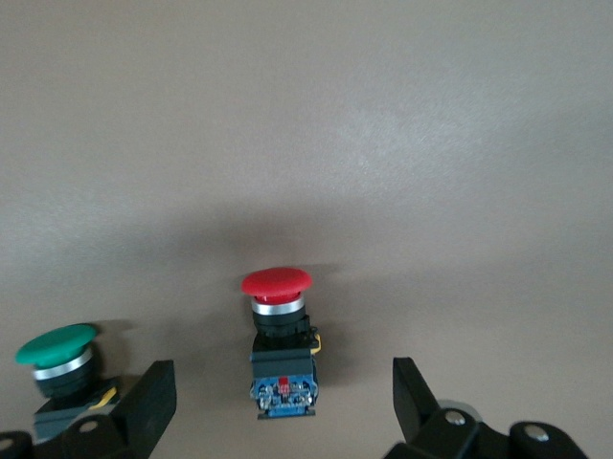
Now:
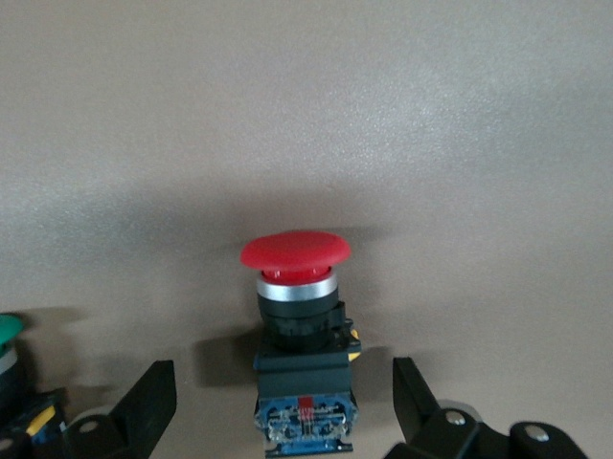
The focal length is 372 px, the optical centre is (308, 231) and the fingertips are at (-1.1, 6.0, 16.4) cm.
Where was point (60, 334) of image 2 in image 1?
[119, 338]
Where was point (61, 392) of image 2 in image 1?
[119, 378]
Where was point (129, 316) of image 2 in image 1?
[166, 325]
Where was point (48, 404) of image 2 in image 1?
[111, 385]
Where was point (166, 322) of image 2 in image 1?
[190, 329]
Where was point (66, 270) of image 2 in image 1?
[120, 292]
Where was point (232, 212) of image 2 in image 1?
[232, 242]
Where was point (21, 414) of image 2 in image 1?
[95, 392]
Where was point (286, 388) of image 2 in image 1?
[270, 372]
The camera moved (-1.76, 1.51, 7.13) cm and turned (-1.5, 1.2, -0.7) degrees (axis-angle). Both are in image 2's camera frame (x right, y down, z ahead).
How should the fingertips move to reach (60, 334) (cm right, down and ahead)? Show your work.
In image 1: (119, 338)
Lens distortion: small
Corrected for the turn = (119, 338) rotated by (1.5, -1.2, 0.7) degrees = (109, 326)
Shift in x = 109 − 60 = 49 px
Pixels from centre = 109 − 308 = -199 px
Depth = (focal length × move right − pixels from centre × move ahead) ÷ shift = (372 × (-1.76) − (-199) × 7.13) ÷ 49 = (-654.72 − (-1418.87)) ÷ 49 = 764.15 ÷ 49 = 15.6 cm
Right of the camera = (x − centre x) × depth ÷ focal length = (60 − 308) × 15.6 ÷ 372 = -10.4 cm
Down from the camera = (y − centre y) × depth ÷ focal length = (334 − 231) × 15.6 ÷ 372 = 4.3 cm
From the fingertips = (right, down, depth) − fingertips = (-10.4, 4.3, 15.6) − (-1.1, 6.0, 16.4) = (-9.3, -1.7, -0.8) cm
Is that point where the fingertips would close? no
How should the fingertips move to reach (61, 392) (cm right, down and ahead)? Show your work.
In image 1: (119, 378)
Lens distortion: small
Corrected for the turn = (119, 378) rotated by (1.5, -1.2, 0.7) degrees = (109, 366)
Shift in x = 109 − 61 = 48 px
Pixels from centre = 109 − 308 = -199 px
Depth = (focal length × move right − pixels from centre × move ahead) ÷ shift = (372 × (-1.76) − (-199) × 7.13) ÷ 48 = (-654.72 − (-1418.87)) ÷ 48 = 764.15 ÷ 48 = 15.9 cm
Right of the camera ≈ -10.7 cm
Down from the camera ≈ 7.0 cm
From the fingertips = (right, down, depth) − fingertips = (-10.7, 7.0, 15.9) − (-1.1, 6.0, 16.4) = (-9.6, 1.0, -0.5) cm
Is that point where the fingertips would close? no
